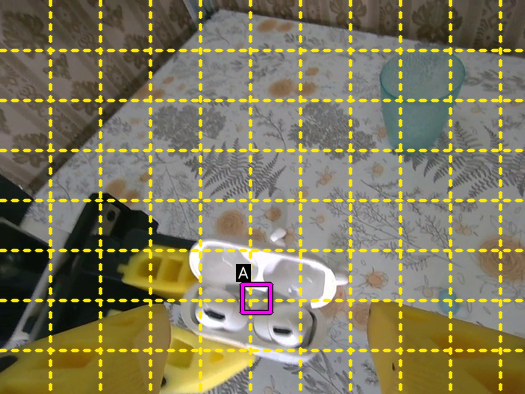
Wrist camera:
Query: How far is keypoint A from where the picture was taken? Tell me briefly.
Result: About 12.9 centimetres from the camera.
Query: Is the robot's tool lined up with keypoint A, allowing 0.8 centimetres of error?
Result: no
